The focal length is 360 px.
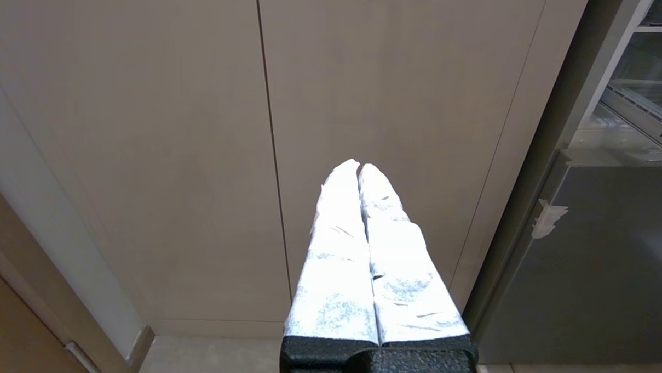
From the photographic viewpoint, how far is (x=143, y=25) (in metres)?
0.580

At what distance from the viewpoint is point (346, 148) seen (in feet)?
2.396

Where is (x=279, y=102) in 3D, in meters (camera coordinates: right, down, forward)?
(-0.097, -0.156, 0.667)

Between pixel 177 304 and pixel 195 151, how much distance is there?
652 mm

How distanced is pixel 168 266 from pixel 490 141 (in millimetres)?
898

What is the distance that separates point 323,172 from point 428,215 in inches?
10.97

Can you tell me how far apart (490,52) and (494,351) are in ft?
2.985

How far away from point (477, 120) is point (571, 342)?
799 millimetres

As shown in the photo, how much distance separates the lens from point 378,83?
0.643m

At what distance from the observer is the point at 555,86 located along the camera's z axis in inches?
26.52

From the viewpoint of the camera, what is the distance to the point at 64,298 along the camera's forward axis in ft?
2.816

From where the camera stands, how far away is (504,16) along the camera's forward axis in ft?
1.864

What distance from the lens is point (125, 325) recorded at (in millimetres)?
1143

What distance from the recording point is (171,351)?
4.105ft

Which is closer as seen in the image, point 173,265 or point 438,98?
point 438,98

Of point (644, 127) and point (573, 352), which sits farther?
point (573, 352)

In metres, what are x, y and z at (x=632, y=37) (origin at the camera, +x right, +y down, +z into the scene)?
(0.501, -0.248, 0.602)

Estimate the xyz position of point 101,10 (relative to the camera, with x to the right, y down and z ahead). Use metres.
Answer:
(-0.366, -0.280, 0.565)

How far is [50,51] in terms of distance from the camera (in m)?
0.607

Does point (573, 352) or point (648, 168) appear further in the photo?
point (573, 352)

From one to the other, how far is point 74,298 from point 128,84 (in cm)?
61.4
